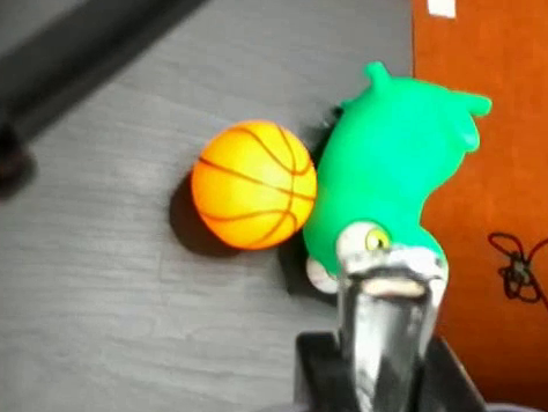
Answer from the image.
To reach the shiny silver metal fork seen at column 382, row 343 starting at the orange toy basketball seen at column 253, row 184, which would be the wrong way to move in the image, right or left?
Answer: left
With equal real widths, which would appear wider in the image: the shiny silver metal fork seen at column 382, row 343 or the orange toy basketball seen at column 253, row 184?
Answer: the shiny silver metal fork
Moving straight from the camera at a steady speed, which of the orange toy basketball seen at column 253, row 184 or the shiny silver metal fork seen at column 382, row 343 would be reached later?
Answer: the orange toy basketball
If you swept your eyes up from the bottom edge of the picture, which of the green toy animal seen at column 392, row 151 or the shiny silver metal fork seen at column 382, row 343 would you come to first?
Answer: the shiny silver metal fork
